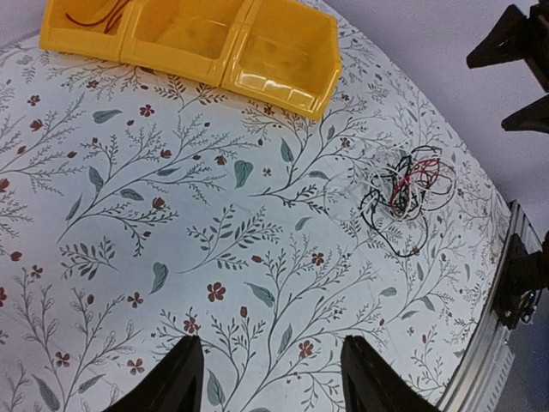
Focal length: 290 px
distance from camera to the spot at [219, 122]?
12.2 inches.

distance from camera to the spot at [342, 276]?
11.1 inches.

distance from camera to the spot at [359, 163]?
14.0 inches.

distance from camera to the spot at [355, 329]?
10.4 inches.

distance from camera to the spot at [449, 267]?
13.4 inches.

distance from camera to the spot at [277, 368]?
8.8 inches.

